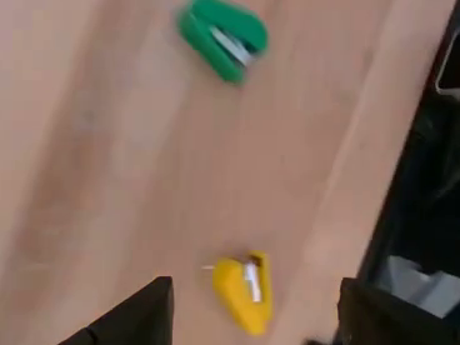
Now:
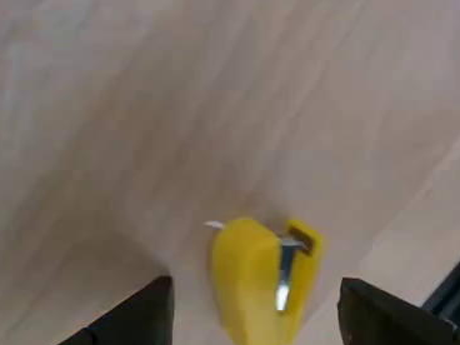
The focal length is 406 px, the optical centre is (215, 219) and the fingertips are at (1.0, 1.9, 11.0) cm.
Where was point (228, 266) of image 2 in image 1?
[219, 286]
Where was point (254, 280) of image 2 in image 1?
[235, 289]
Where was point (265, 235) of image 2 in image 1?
[236, 264]
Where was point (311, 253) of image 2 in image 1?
[262, 264]
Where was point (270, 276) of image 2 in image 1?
[244, 284]
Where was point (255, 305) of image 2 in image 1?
[241, 303]
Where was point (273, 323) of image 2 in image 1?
[255, 309]
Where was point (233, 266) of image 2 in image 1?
[221, 285]
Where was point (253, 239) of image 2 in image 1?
[229, 268]
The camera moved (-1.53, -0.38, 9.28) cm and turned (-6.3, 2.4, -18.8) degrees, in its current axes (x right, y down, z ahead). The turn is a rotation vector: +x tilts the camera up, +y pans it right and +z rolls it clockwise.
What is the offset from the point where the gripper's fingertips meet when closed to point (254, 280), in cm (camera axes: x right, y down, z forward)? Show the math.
In image 1: (235, 289)
Lens distortion: small
Corrected for the turn = (235, 289) rotated by (6.3, -2.4, 18.8) degrees = (202, 244)
Parallax in x = 202 - 254 = -52 px
Pixels from centre = 202 - 215 = -13 px
Depth = (focal length * move right - pixels from centre * move ahead) / parallax = (406 * (-1.53) - (-13) * 9.28) / (-52) = (-621.18 - (-120.64)) / (-52) = -500.54 / (-52) = 9.6 cm
Right of the camera = (x - centre x) * depth / focal length = (254 - 215) * 9.6 / 406 = 0.9 cm
Down from the camera = (y - centre y) * depth / focal length = (280 - 219) * 9.6 / 406 = 1.4 cm
Offset = (right, down, depth) - fingertips = (0.9, 1.4, 9.6) - (1.0, 1.9, 11.0) = (-0.1, -0.5, -1.4) cm
Between the fingers? yes
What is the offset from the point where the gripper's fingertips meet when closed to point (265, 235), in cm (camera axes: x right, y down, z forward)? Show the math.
In image 1: (236, 264)
Lens distortion: small
Corrected for the turn = (236, 264) rotated by (6.3, -2.4, 18.8) degrees = (211, 222)
Parallax in x = 211 - 265 = -54 px
Pixels from centre = 211 - 215 = -4 px
Depth = (focal length * move right - pixels from centre * move ahead) / parallax = (406 * (-1.53) - (-4) * 9.28) / (-54) = (-621.18 - (-37.12)) / (-54) = -584.06 / (-54) = 10.8 cm
Right of the camera = (x - centre x) * depth / focal length = (265 - 215) * 10.8 / 406 = 1.3 cm
Down from the camera = (y - centre y) * depth / focal length = (235 - 219) * 10.8 / 406 = 0.4 cm
Offset = (right, down, depth) - fingertips = (1.3, 0.4, 10.8) - (1.0, 1.9, 11.0) = (0.3, -1.5, -0.2) cm
Between the fingers? maybe
